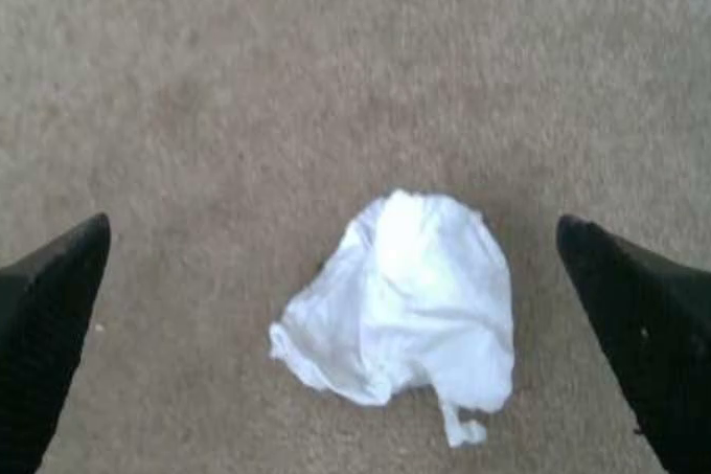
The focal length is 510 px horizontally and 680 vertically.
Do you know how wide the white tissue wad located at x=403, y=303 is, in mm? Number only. 84
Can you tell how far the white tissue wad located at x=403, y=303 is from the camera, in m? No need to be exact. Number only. 0.21
